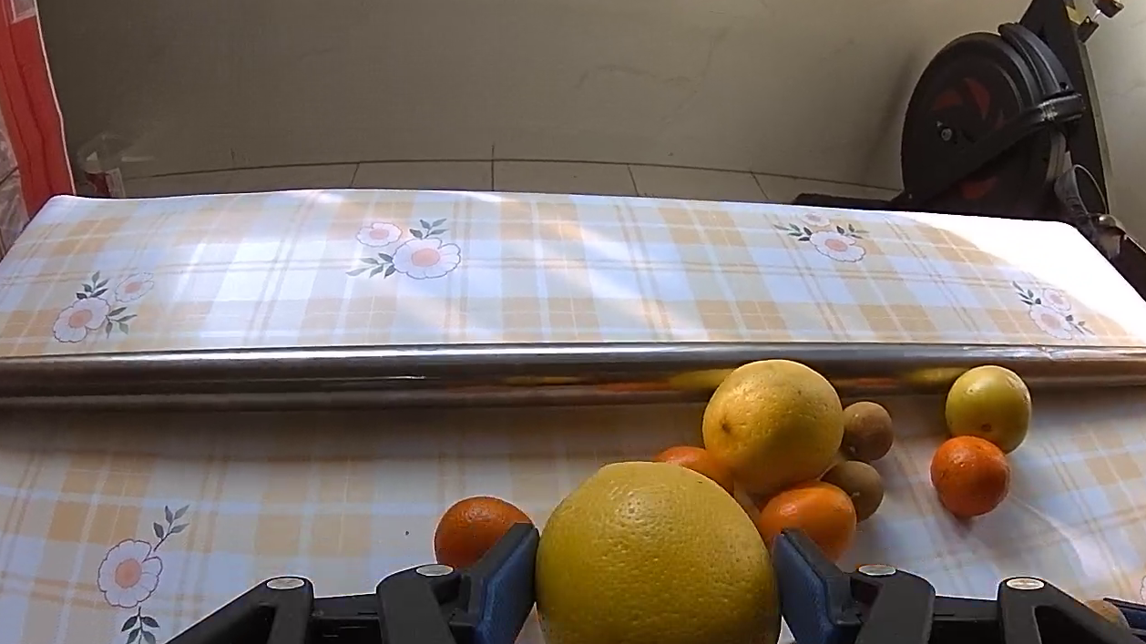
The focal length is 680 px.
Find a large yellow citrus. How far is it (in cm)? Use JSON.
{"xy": [653, 574], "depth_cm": 12.4}
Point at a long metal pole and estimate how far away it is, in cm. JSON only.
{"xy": [303, 376], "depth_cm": 26.3}
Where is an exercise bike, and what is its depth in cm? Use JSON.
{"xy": [1002, 121], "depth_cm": 108.3}
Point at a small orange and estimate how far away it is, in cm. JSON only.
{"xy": [966, 471], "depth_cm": 28.5}
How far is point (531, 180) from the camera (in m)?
1.398
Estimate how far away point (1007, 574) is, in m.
0.280
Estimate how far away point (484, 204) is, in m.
0.420
